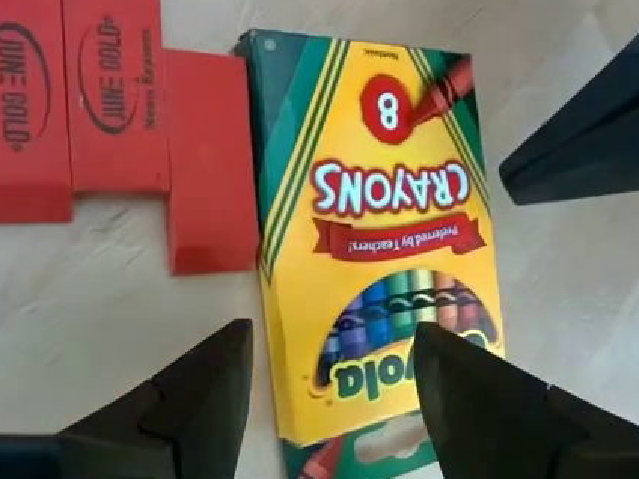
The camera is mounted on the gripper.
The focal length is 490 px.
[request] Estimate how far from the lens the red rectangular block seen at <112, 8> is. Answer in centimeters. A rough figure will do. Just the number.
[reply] 10
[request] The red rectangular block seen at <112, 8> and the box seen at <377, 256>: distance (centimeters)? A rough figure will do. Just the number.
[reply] 8
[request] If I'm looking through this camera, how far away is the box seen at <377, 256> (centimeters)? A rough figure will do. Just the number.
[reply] 12
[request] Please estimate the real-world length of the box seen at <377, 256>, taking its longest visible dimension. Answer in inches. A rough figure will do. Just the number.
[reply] 4
